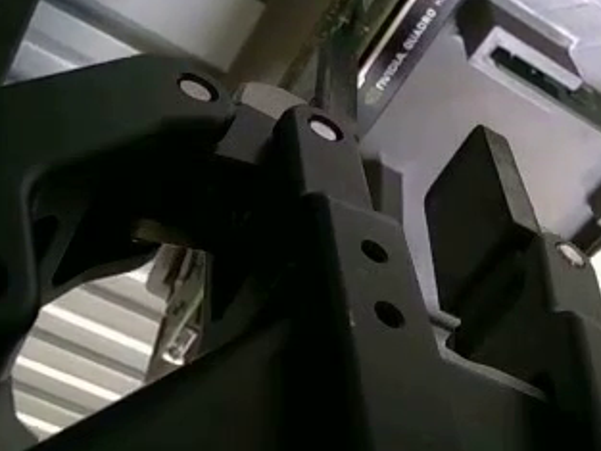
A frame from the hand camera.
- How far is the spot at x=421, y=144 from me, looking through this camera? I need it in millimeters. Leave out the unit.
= 275
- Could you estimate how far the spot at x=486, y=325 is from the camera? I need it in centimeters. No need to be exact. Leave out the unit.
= 12
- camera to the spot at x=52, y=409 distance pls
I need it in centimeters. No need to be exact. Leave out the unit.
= 39
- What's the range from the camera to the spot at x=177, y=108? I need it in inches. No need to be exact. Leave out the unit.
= 4
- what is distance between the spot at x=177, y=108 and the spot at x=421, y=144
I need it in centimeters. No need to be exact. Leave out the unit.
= 18
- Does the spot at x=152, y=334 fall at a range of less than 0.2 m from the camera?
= No
